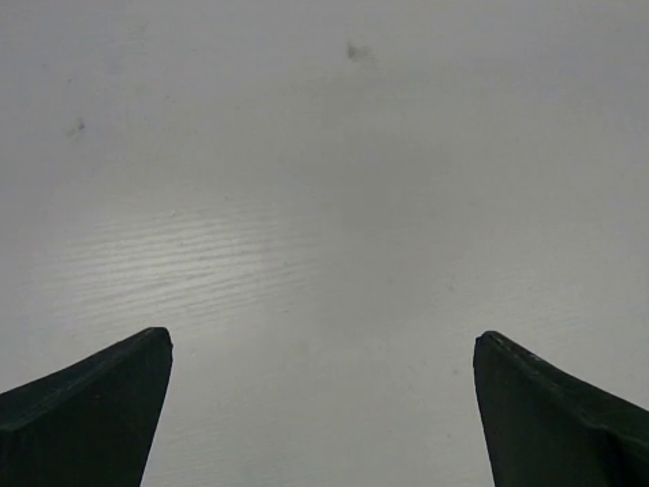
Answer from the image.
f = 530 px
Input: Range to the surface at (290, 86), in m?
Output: 0.371
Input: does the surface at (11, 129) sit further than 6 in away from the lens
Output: Yes.
